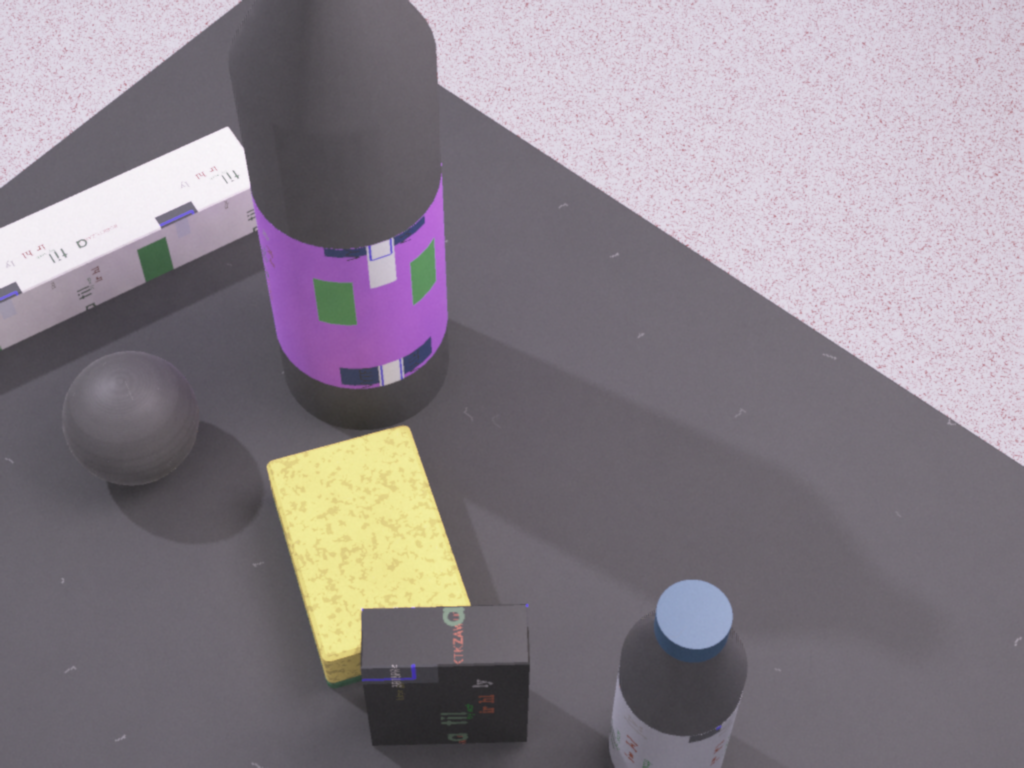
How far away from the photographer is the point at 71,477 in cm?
91.6

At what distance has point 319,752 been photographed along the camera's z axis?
0.837 m

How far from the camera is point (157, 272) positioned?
3.217 feet

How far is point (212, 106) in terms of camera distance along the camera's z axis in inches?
41.37

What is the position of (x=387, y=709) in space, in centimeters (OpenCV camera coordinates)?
(-5.5, 14.5, 80.2)

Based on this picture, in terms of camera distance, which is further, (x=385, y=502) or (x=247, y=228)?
(x=247, y=228)

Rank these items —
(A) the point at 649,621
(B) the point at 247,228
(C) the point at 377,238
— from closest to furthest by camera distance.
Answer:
1. (A) the point at 649,621
2. (C) the point at 377,238
3. (B) the point at 247,228

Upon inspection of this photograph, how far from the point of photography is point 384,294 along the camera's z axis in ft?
2.746

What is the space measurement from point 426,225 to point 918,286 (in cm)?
124.6

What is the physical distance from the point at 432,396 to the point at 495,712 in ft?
0.640

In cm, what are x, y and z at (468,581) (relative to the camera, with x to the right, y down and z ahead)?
(-2.1, 9.7, 88.5)

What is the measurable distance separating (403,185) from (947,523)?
0.332 meters

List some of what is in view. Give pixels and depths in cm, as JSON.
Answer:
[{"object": "box", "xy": [446, 674], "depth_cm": 77.2}, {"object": "bottle", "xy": [678, 683], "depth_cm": 72.3}]

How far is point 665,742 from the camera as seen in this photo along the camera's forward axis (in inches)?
29.71

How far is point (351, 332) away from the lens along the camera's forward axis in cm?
85.7

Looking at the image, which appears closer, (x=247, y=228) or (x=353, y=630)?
(x=353, y=630)

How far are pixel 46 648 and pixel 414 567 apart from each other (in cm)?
18.2

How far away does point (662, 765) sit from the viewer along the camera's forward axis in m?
0.776
